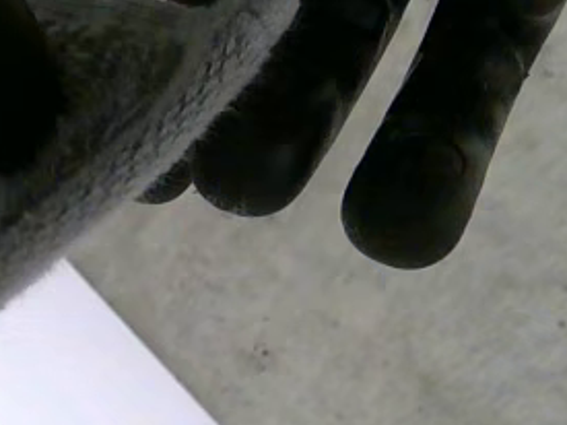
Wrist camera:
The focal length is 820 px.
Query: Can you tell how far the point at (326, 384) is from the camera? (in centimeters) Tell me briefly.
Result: 69.1 centimeters or so.
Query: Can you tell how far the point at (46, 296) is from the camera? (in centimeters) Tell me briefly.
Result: 67.6 centimeters, roughly.
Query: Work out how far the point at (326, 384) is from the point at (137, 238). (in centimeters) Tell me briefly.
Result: Straight line: 21.6 centimeters.
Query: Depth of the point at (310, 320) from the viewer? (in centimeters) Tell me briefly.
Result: 69.6 centimeters or so.
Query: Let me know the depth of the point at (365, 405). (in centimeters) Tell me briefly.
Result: 68.2 centimeters.
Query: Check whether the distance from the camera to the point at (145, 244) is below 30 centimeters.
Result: No
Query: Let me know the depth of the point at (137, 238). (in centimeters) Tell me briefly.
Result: Maybe 74.3 centimeters.
